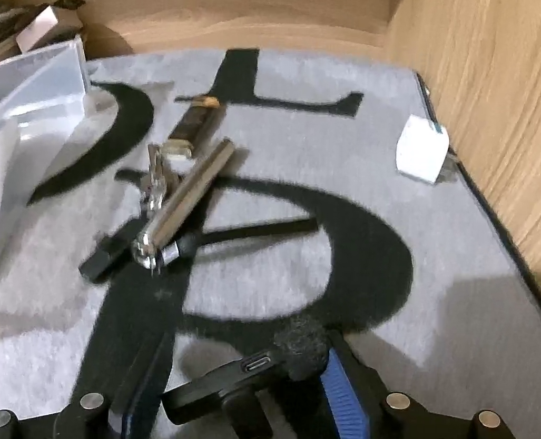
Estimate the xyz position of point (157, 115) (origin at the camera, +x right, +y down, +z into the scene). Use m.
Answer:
(-0.096, -0.094, 0.263)

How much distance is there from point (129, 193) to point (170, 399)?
5.50 inches

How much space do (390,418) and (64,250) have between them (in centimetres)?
17.9

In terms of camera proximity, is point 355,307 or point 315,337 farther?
point 355,307

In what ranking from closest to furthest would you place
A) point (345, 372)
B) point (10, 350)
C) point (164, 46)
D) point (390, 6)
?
point (345, 372)
point (10, 350)
point (390, 6)
point (164, 46)

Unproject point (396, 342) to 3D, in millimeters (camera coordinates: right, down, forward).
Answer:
(58, 54, 132)

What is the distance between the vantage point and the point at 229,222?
18.0cm

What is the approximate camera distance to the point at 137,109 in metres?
0.27

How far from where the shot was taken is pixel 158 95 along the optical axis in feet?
0.96

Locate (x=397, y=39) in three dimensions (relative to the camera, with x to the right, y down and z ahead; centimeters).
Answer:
(16.6, -23.6, 35.1)

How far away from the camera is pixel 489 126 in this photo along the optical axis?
195 millimetres

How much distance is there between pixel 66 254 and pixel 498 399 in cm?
24.0

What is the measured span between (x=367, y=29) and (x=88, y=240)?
43.4 centimetres

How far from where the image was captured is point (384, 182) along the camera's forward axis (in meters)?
0.21

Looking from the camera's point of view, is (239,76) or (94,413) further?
(239,76)

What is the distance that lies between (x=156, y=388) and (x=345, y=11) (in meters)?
0.47

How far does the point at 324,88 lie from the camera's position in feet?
1.01

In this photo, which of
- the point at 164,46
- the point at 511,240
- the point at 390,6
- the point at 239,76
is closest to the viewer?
the point at 511,240

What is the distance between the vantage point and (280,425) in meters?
0.10

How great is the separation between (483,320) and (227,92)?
278 mm

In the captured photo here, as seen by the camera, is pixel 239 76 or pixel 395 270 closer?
pixel 395 270

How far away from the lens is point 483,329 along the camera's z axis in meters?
0.13

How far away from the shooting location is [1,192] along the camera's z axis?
0.17 m
